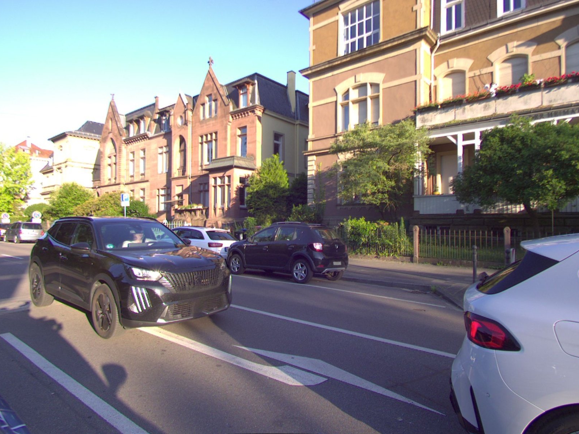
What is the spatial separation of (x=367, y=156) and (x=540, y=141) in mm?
6391

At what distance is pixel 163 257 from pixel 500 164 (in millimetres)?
11929

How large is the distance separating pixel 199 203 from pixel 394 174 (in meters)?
19.0

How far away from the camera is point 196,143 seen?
31366 millimetres

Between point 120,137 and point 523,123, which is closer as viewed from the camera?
point 523,123

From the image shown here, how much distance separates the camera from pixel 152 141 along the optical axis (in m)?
36.4

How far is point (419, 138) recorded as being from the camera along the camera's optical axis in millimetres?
14312

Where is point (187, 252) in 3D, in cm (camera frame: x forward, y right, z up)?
(487, -140, -48)

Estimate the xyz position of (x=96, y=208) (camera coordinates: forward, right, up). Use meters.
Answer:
(32.86, -17.90, 0.72)

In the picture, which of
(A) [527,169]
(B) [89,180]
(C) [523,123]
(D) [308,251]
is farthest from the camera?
(B) [89,180]

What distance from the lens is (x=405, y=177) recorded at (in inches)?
689

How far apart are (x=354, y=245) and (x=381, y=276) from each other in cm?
423

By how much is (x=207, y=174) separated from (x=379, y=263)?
2004 cm

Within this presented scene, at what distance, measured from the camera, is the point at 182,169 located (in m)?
32.7

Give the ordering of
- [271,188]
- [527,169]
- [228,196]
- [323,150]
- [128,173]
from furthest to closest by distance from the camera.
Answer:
1. [128,173]
2. [228,196]
3. [271,188]
4. [323,150]
5. [527,169]

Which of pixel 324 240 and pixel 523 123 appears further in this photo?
pixel 523 123

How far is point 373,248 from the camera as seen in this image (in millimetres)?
14824

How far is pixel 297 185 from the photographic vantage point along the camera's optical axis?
2644 cm

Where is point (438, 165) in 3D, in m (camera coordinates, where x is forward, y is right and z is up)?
(18.94, 7.67, 2.56)

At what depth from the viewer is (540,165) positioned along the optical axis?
11.2 meters

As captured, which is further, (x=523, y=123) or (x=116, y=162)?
(x=116, y=162)

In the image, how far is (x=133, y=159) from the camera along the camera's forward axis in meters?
38.5

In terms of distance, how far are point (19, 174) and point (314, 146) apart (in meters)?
57.4
